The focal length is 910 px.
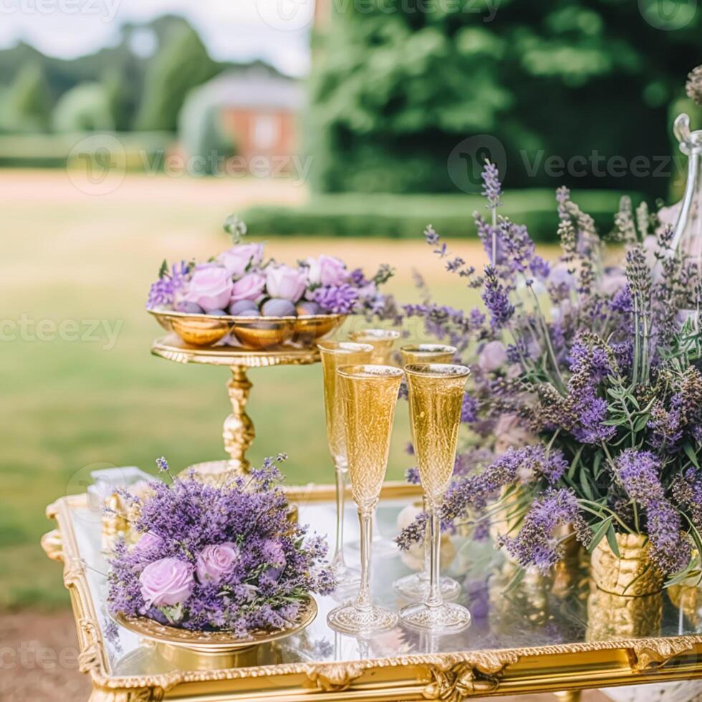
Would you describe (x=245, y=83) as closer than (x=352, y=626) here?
No

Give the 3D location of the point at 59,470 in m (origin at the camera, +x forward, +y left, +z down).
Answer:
(4.27, 1.37, 0.56)

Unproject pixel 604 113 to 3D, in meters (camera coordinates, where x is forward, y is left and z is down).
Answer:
(6.54, -1.82, -1.71)

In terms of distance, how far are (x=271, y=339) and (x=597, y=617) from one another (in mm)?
633

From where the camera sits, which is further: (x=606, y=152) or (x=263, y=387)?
(x=606, y=152)

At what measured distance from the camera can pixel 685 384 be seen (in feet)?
3.84

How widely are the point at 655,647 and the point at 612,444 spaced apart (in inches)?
10.7

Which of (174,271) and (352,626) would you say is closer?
(352,626)

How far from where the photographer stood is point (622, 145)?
664 centimetres

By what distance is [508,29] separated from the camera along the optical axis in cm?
647

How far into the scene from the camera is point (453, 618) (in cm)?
120

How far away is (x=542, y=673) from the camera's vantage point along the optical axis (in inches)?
43.8

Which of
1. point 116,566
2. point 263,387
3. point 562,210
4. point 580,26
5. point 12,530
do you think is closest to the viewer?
point 116,566

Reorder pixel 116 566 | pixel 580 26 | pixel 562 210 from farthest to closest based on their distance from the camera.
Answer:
pixel 580 26
pixel 562 210
pixel 116 566

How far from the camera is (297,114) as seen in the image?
6320 millimetres

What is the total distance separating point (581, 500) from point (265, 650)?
1.54ft

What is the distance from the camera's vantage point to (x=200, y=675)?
1.02 meters

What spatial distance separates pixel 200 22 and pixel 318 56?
0.84 m

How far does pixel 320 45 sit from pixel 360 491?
229 inches

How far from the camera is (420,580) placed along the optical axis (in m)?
1.34

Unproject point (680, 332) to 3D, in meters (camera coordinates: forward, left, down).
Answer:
(1.29, -0.47, -0.03)

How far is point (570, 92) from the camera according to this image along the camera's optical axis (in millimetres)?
6539

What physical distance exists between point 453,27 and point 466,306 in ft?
6.92
